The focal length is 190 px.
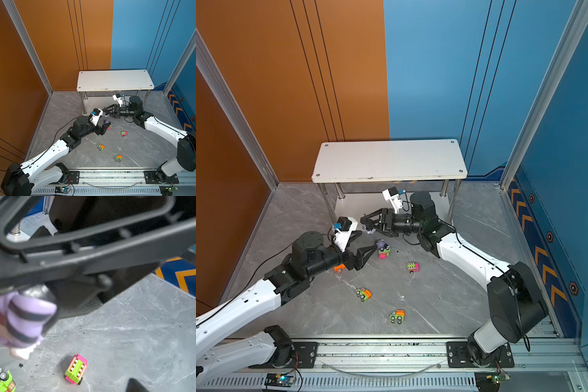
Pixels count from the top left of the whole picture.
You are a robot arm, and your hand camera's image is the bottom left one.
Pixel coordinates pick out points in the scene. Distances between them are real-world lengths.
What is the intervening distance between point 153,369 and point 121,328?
0.313ft

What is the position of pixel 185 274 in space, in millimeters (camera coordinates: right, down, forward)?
(267, -62, 715)

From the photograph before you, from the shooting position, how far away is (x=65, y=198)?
0.353 ft

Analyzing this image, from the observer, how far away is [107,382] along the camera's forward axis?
1.219ft

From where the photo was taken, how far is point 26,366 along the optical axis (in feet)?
1.073

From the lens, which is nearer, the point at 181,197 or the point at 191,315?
the point at 181,197

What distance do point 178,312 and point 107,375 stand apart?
295 mm

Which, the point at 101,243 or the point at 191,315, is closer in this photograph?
the point at 101,243

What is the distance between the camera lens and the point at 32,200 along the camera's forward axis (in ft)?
0.187

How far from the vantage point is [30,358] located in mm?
340

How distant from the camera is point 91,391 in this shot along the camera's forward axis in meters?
0.347

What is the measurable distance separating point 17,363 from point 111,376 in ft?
0.574

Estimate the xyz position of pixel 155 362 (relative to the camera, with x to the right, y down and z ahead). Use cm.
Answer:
(10.8, 12.8, 44.3)

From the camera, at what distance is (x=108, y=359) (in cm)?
40.4

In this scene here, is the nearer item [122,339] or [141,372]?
[141,372]

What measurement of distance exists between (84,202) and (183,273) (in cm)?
67.2

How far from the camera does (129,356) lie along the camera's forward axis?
0.428 meters
